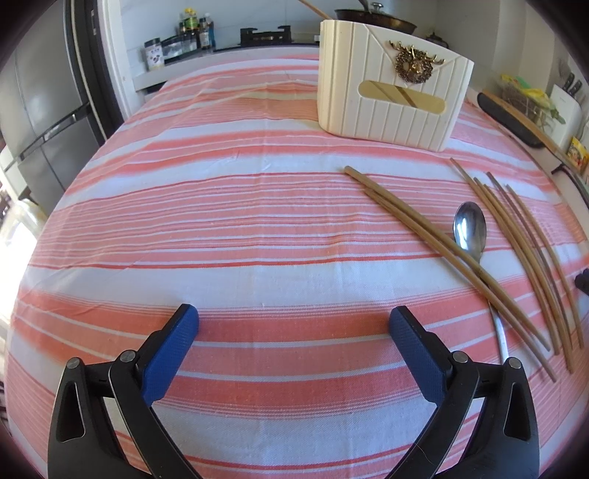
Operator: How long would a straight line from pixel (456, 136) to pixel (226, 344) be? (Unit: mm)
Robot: 372 millimeters
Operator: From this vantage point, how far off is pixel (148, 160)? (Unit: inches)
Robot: 7.7 inches
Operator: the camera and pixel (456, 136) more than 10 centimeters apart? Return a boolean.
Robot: true
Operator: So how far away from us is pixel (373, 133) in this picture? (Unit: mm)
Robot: 205 millimeters
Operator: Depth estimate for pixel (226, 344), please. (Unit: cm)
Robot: 10.0 centimeters
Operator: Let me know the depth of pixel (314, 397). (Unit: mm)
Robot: 85 millimeters
